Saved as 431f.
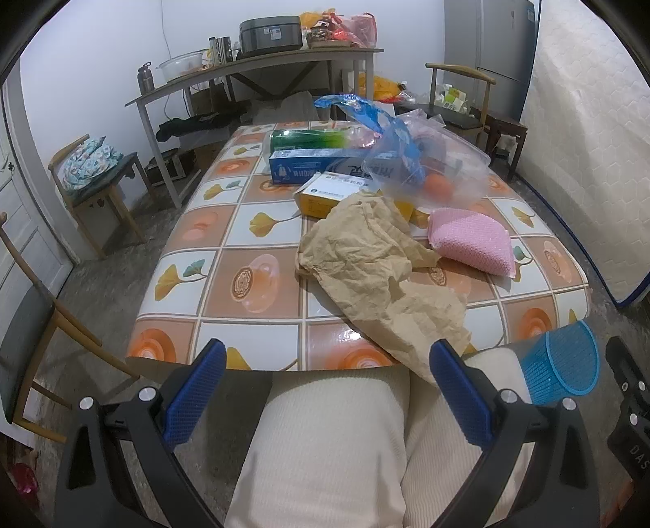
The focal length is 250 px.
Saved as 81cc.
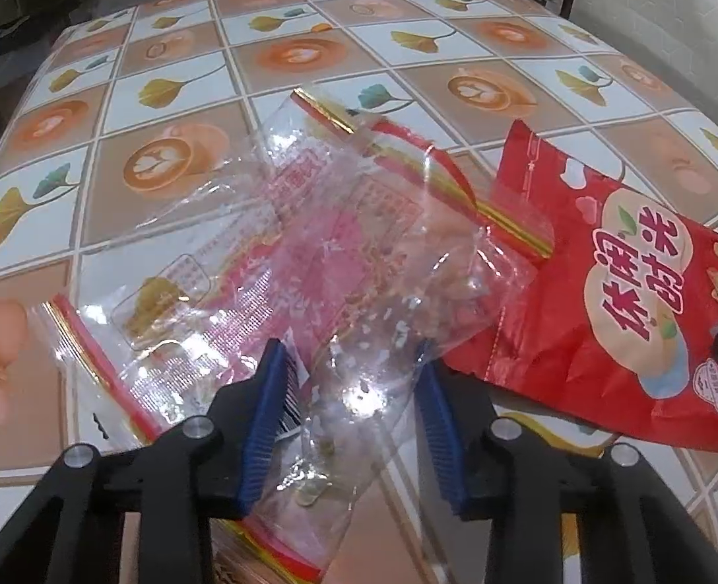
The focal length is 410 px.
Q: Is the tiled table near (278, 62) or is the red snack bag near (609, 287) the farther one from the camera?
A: tiled table
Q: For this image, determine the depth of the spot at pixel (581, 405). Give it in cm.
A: 12
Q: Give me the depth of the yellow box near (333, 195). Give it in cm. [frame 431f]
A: 30
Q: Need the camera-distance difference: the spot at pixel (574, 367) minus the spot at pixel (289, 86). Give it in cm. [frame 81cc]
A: -10
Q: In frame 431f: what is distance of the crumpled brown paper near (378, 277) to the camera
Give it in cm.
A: 20
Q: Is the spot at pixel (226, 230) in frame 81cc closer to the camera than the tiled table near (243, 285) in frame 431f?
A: yes
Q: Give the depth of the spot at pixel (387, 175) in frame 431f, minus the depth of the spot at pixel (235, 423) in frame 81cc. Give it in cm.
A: 19
